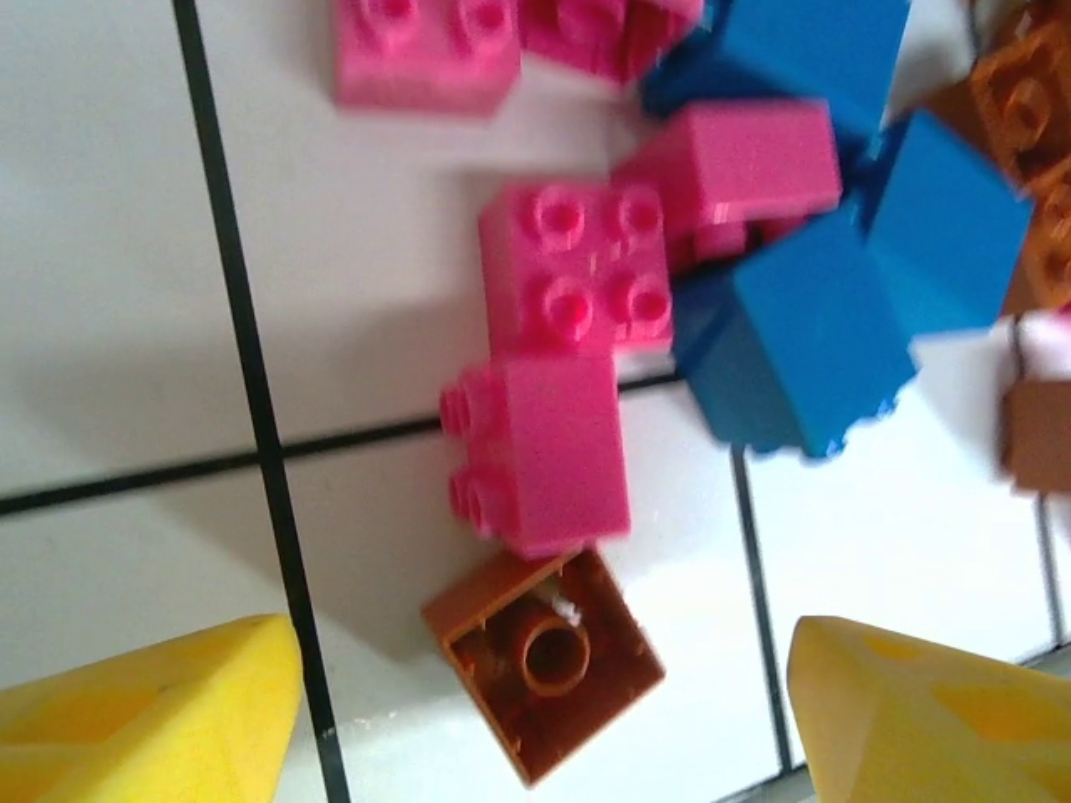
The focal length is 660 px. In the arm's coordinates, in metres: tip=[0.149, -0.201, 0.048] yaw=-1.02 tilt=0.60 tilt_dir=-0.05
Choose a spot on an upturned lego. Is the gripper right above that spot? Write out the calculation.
Upturned lego: at (541, 661)
Spot straight below the gripper: (490, 602)
Gap right in the picture ~ 0.011 m
Gap up in the picture ~ -0.013 m
Picture right, in the arm's axes = (cos(yaw), sin(yaw)) = (cos(-1.02), sin(-1.02)) = (0.523, -0.852)
Picture up, in the arm's axes = (-sin(yaw), cos(yaw)) = (0.852, 0.523)
Move = gap right * picture right + gap up * picture up = 0.011 * (0.523, -0.852) + (-0.013) * (0.852, 0.523) = (-0.005, -0.016) m
Goal = tip + move = (0.149, -0.201) + (-0.005, -0.016) = (0.144, -0.217) m
Distance to move = sqrt((-0.005)**2 + (-0.016)**2) = 0.017 m
Lined up (within 0.02 m)? 0.017 < 0.02, so yes
